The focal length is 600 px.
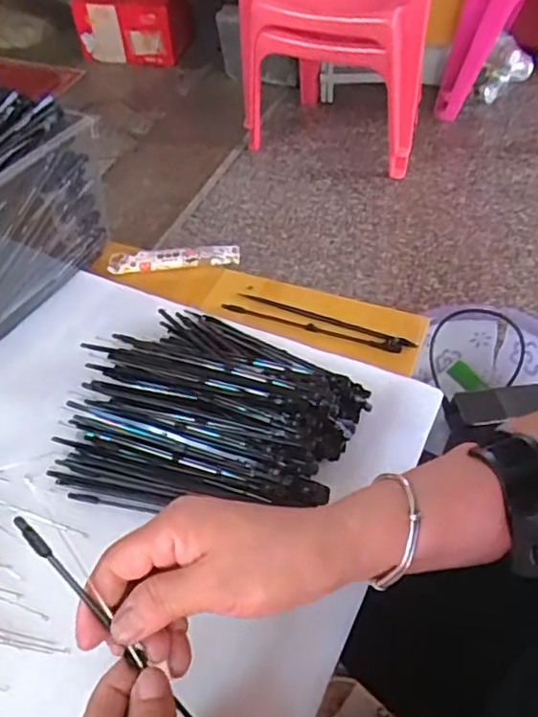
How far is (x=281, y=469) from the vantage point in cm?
41.0

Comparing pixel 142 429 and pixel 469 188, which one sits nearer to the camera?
pixel 142 429

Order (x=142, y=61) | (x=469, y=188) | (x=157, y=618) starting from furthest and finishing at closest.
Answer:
(x=142, y=61), (x=469, y=188), (x=157, y=618)

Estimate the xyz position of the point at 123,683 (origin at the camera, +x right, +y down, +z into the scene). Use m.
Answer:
(-0.070, 0.157, 0.287)

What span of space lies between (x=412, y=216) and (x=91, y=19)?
1.530 metres

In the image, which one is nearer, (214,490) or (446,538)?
(446,538)

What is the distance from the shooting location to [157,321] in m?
0.548

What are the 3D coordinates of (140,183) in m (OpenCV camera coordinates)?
(-0.353, -0.480, 1.704)

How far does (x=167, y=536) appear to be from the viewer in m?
0.287

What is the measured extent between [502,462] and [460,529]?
4.6 centimetres

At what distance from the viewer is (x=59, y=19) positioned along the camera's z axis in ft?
7.882

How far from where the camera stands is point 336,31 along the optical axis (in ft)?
4.669

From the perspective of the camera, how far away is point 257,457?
416 millimetres

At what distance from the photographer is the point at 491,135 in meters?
1.773

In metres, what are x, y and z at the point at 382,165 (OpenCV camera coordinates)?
(0.322, -0.545, 1.727)

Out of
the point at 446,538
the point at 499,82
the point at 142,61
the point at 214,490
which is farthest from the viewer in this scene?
the point at 142,61

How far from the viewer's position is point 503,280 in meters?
1.328

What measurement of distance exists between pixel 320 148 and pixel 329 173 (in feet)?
0.328

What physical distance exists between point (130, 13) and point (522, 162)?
1491 mm

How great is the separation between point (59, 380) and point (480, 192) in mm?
1343

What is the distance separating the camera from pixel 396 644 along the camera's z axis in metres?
0.454

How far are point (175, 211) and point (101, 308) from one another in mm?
1071
